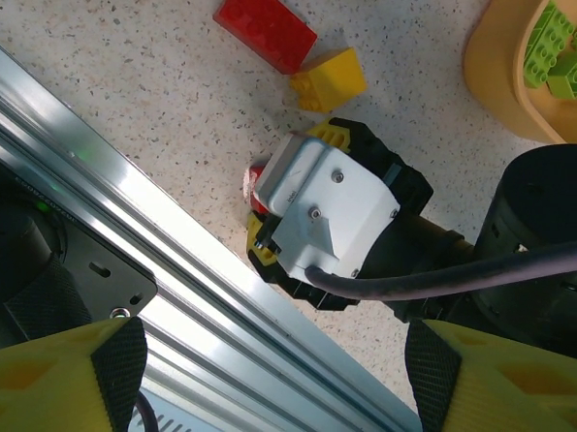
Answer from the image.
From the camera's view, which side of the green lego located at (564, 76) should I push, left or right, to slide it away from the yellow lego located at (330, 80)?
(1) left (2) right
Answer:
(1) left
So that the arms' paths don't cross, which object should the right-hand arm in the image handle, the yellow lego located at (330, 80) or the green lego located at (564, 76)?
(1) the green lego (2) the yellow lego
Answer:
(1) the green lego
